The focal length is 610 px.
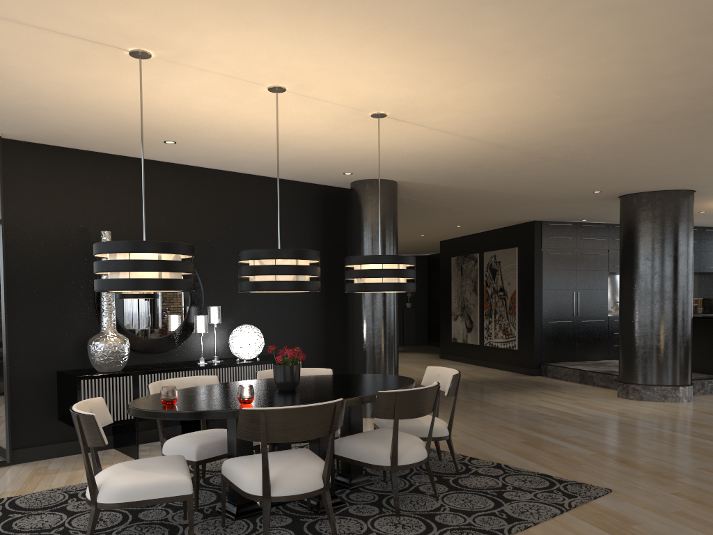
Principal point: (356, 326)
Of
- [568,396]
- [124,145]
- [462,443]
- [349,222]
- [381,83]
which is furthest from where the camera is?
[568,396]

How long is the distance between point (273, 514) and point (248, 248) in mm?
3496

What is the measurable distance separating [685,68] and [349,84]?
205cm

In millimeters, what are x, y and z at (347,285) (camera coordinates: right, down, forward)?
(-69, -303, 4532)

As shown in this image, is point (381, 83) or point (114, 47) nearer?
point (114, 47)

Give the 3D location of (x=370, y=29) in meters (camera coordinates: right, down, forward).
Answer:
(0.07, -1.52, 3.14)

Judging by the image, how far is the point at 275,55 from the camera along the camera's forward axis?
346cm

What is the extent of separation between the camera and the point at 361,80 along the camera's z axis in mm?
3862

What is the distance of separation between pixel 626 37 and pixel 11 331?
5.00 meters

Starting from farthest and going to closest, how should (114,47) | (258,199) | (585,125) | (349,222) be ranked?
(349,222) > (258,199) > (585,125) > (114,47)

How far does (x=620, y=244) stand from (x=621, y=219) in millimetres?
345

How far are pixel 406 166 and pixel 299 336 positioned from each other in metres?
2.26

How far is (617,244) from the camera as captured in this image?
37.0 feet

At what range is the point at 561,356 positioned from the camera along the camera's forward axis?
10986 mm

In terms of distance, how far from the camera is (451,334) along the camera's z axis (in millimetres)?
13819

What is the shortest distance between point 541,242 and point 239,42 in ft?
27.7

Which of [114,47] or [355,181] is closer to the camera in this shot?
[114,47]

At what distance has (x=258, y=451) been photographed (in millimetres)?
4354

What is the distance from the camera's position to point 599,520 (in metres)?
3.76

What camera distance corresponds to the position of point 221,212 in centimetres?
642

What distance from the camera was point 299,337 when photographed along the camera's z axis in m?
7.11

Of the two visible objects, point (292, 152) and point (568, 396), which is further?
point (568, 396)

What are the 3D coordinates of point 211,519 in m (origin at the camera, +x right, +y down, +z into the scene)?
(-0.90, 1.19, 3.80)
